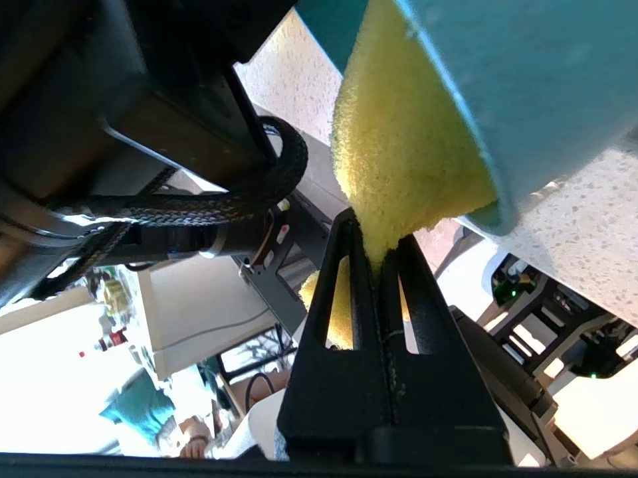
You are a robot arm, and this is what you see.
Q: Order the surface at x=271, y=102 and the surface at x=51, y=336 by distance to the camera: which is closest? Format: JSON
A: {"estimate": "surface at x=271, y=102"}
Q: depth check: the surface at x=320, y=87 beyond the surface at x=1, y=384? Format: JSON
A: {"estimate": false}
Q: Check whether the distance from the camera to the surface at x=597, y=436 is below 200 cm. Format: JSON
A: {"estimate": true}
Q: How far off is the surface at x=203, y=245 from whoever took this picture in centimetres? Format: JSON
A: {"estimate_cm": 49.9}
